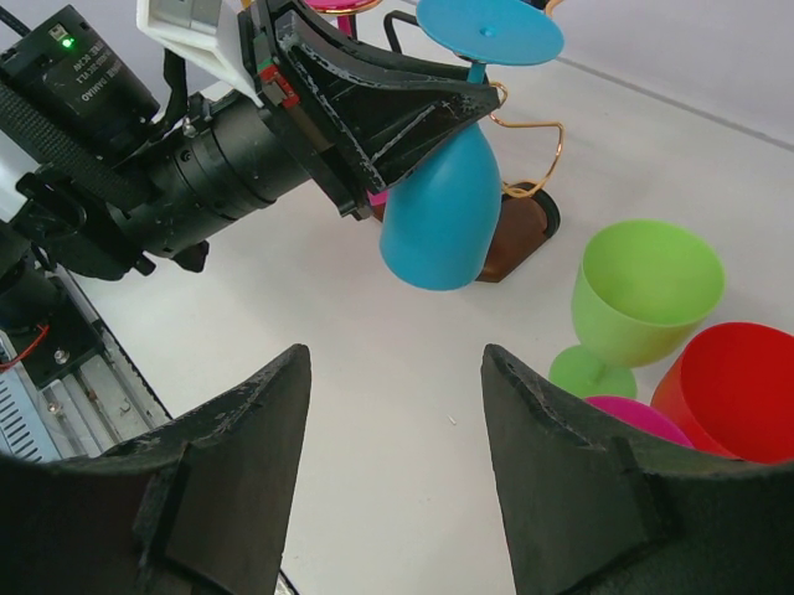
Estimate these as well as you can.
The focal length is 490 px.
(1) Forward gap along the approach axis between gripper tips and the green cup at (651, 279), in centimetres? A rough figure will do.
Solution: 14
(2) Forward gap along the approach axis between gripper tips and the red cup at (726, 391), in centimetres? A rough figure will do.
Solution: 5
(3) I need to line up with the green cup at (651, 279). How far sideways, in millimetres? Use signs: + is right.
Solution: +179
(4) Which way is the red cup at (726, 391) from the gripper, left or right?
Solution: right
